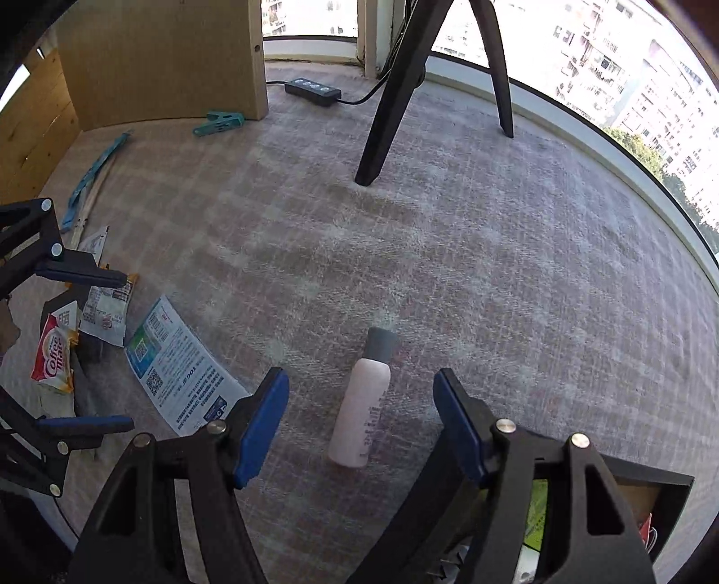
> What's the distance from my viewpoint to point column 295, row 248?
approx. 164 mm
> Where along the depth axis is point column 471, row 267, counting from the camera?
approx. 160 mm
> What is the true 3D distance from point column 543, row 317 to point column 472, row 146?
approx. 148 mm
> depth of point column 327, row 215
approx. 171 mm
